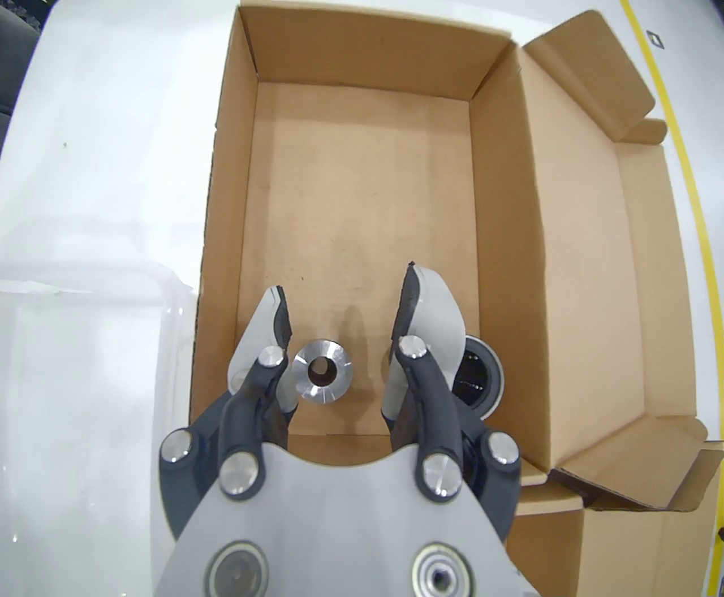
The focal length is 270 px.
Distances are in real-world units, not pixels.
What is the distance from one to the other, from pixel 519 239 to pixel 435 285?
0.129m

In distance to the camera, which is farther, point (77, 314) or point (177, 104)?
point (177, 104)

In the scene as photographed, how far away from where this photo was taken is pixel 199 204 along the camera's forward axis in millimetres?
226

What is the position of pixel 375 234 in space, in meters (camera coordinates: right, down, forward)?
(0.019, -0.045, 0.231)

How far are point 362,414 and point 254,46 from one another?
30.7 centimetres

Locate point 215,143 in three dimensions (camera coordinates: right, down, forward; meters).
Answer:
(-0.085, -0.089, 0.163)

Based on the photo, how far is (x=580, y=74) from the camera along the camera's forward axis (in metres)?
0.212

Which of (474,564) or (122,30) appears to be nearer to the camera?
(474,564)

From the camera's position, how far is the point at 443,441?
0.063 m

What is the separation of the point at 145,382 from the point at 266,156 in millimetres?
207

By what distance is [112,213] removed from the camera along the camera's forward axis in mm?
218

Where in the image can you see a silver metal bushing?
(322, 372)

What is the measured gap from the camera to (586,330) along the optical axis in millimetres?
187

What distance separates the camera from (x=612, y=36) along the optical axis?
0.593 ft

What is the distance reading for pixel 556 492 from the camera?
0.158 metres

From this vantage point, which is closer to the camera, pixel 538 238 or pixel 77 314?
pixel 538 238

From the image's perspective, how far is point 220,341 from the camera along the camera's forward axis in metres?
0.178

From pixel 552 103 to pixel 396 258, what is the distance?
0.598ft
